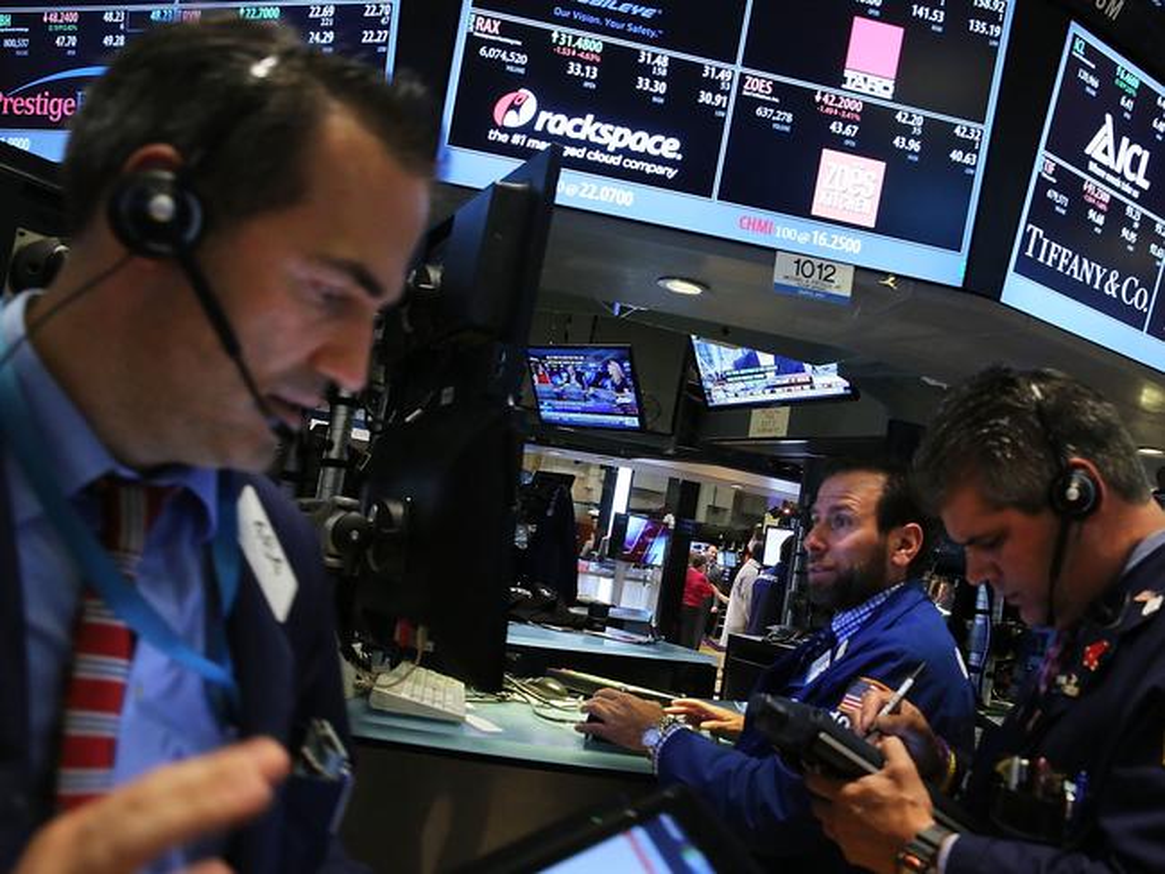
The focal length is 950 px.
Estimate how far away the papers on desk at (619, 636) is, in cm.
448.4
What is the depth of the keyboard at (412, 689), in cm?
220.7
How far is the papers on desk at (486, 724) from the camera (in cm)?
228.3
